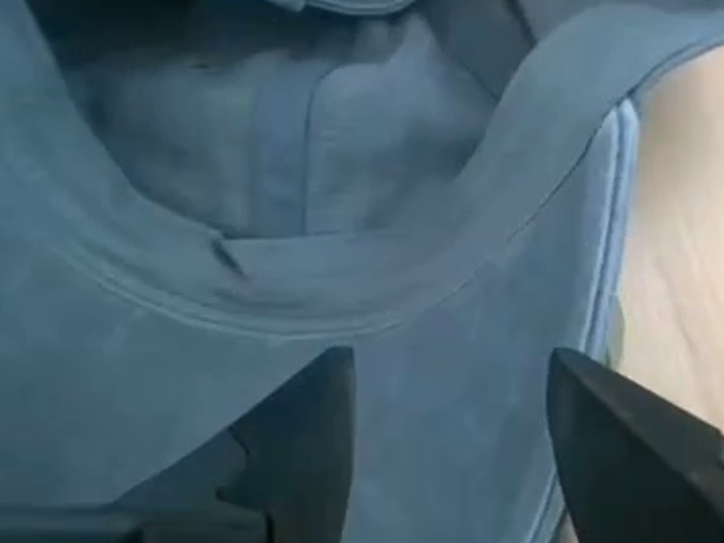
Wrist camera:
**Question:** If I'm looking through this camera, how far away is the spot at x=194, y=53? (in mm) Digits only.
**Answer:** 193

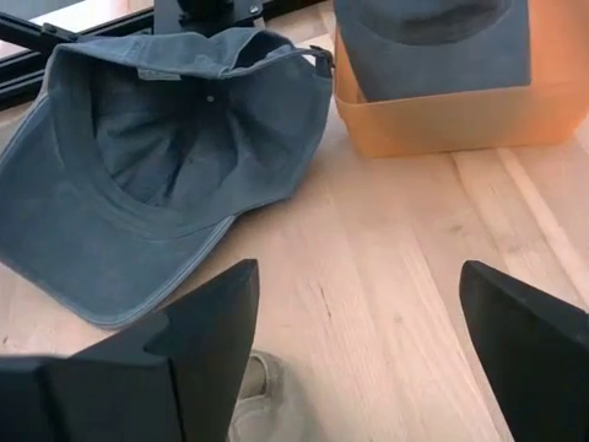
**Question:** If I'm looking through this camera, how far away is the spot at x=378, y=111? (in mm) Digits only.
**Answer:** 271

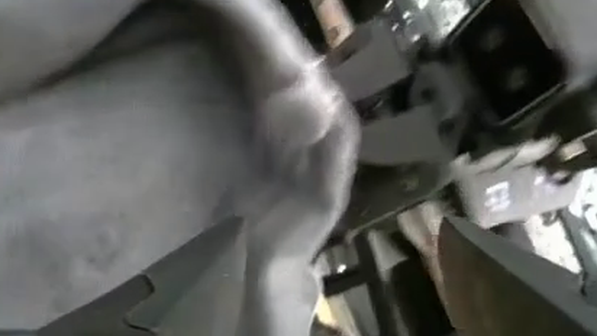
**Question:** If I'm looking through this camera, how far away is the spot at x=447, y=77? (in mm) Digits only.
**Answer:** 184

